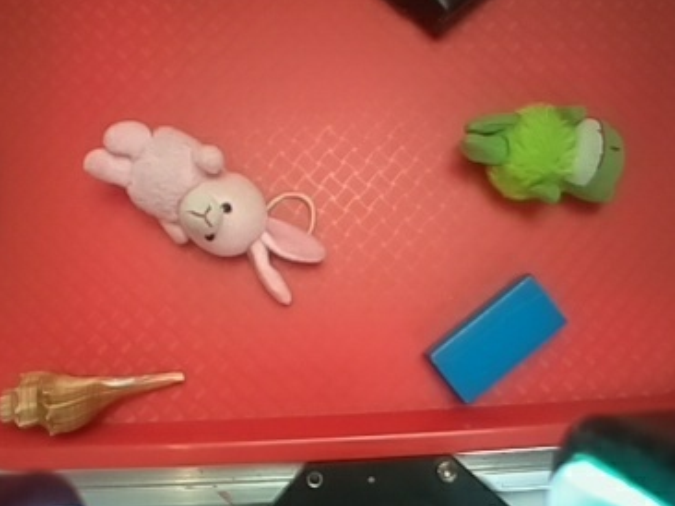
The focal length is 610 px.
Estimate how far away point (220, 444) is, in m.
0.286
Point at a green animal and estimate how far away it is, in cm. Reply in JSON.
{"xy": [546, 152], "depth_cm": 26.5}
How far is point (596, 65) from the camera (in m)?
0.304
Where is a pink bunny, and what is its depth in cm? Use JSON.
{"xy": [190, 202], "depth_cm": 26.5}
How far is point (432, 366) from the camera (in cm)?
29.7
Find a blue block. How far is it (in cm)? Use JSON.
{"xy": [497, 337], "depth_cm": 28.4}
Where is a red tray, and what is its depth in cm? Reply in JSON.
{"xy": [327, 442], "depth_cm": 28.3}
